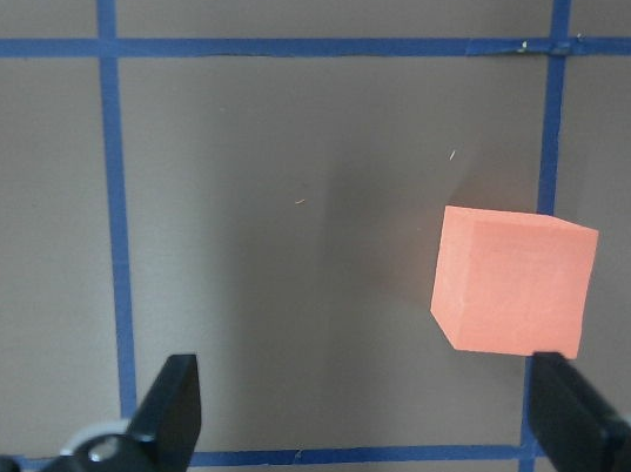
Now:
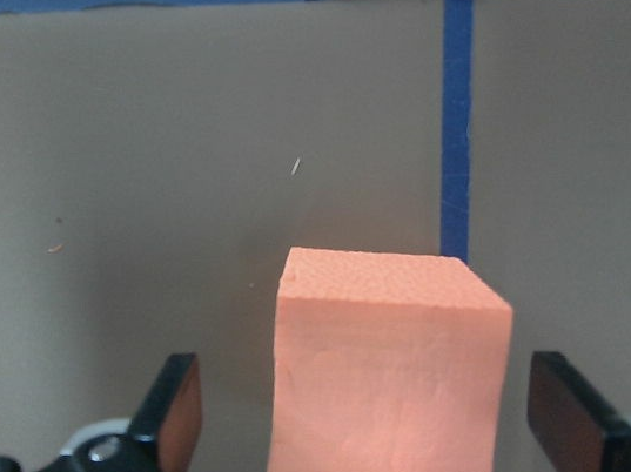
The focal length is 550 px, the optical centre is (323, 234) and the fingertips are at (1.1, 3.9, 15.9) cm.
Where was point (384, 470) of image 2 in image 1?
[523, 320]
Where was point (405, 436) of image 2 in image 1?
[536, 301]
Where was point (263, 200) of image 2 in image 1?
[430, 175]
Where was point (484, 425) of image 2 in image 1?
[579, 295]
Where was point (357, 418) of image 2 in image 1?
[511, 290]
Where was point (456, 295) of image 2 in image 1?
[564, 225]
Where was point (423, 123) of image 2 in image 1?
[531, 132]
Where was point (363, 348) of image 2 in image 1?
[516, 250]
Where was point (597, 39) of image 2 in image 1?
out of view
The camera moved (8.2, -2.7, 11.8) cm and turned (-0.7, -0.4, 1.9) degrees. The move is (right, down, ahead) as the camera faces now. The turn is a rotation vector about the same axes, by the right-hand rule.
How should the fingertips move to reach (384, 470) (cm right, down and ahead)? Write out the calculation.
Match in image 1: (523, 320)
Lens distortion: small
Without the rotation = (523, 320) rotated by (0.7, 0.4, -1.9) degrees = (530, 307)
Shift in y = 307 - 470 = -163 px
Pixels from centre = 307 - 234 = 73 px
Depth = (focal length * move down - pixels from centre * move ahead) / shift = (550 * (-2.7) - 73 * 11.8) / (-163) = (-1485 - 861.4) / (-163) = -2346.4 / (-163) = 14.4 cm
Right of the camera = (x - centre x) * depth / focal length = (384 - 323) * 14.4 / 550 = 1.6 cm
Down from the camera = (y - centre y) * depth / focal length = (470 - 234) * 14.4 / 550 = 6.2 cm
Offset = (right, down, depth) - fingertips = (1.6, 6.2, 14.4) - (1.1, 3.9, 15.9) = (0.5, 2.3, -1.5) cm
Between the fingers? no
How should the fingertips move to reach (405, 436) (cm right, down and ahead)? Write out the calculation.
Match in image 1: (536, 301)
Lens distortion: small
Without the rotation = (536, 301) rotated by (0.7, 0.4, -1.9) degrees = (542, 287)
Shift in y = 287 - 436 = -149 px
Pixels from centre = 287 - 234 = 53 px
Depth = (focal length * move down - pixels from centre * move ahead) / shift = (550 * (-2.7) - 53 * 11.8) / (-149) = (-1485 - 625.4) / (-149) = -2110.4 / (-149) = 14.2 cm
Right of the camera = (x - centre x) * depth / focal length = (405 - 323) * 14.2 / 550 = 2.1 cm
Down from the camera = (y - centre y) * depth / focal length = (436 - 234) * 14.2 / 550 = 5.2 cm
Offset = (right, down, depth) - fingertips = (2.1, 5.2, 14.2) - (1.1, 3.9, 15.9) = (1.0, 1.3, -1.7) cm
Between the fingers? yes
